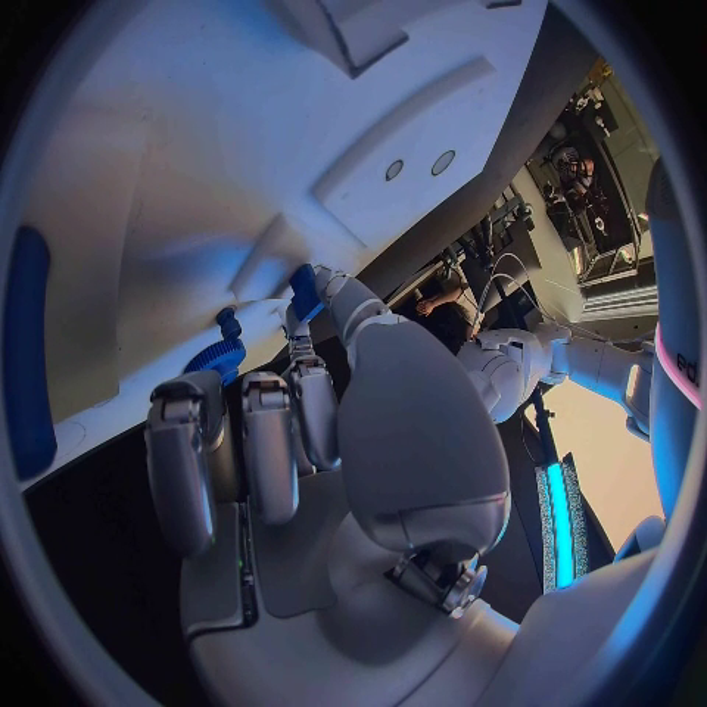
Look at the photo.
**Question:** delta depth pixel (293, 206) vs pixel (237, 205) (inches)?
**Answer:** about 0.9 in

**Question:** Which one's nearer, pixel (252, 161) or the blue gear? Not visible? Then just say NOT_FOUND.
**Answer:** pixel (252, 161)

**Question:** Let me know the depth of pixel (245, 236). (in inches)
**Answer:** about 3.3 in

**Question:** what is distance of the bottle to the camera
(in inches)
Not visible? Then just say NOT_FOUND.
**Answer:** NOT_FOUND

